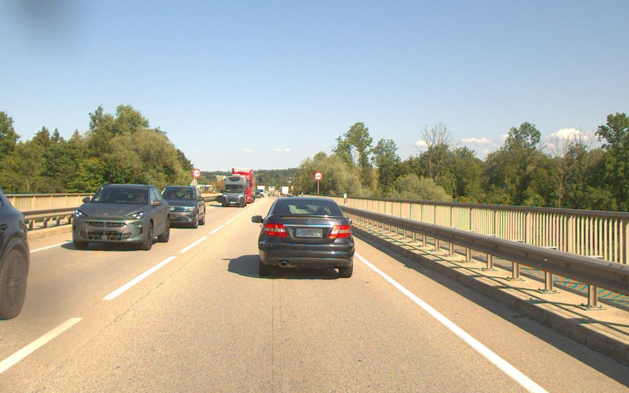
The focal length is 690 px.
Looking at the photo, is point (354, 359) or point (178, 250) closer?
point (354, 359)

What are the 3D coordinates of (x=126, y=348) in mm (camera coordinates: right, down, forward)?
(-1837, 1416, 6709)

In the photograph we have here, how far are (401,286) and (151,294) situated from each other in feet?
13.6

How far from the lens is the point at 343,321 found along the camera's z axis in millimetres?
8419

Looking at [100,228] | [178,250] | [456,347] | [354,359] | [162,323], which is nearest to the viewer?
[354,359]

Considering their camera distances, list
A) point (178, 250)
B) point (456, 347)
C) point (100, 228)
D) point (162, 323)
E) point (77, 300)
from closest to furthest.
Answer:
point (456, 347) < point (162, 323) < point (77, 300) < point (100, 228) < point (178, 250)

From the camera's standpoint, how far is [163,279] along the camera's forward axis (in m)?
11.9

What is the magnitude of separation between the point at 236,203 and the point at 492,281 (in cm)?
5140

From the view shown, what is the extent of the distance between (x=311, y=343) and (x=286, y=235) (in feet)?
14.2

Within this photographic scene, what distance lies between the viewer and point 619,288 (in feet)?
23.9

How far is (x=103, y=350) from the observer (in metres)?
6.57

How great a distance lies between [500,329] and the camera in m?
8.13

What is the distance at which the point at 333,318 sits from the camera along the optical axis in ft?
28.2

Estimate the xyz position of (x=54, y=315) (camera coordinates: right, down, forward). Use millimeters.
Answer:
(-3149, 1383, 8297)

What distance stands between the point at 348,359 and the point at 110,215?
36.9ft

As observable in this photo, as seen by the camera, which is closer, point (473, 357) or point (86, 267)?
point (473, 357)

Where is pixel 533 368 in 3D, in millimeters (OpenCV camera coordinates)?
(1957, 1463, 6263)

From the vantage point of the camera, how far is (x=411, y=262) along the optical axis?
632 inches

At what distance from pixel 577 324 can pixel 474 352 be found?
152cm

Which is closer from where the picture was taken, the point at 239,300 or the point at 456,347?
the point at 456,347

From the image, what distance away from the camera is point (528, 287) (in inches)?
413

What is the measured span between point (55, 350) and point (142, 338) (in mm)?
945

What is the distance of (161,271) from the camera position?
13.1 meters
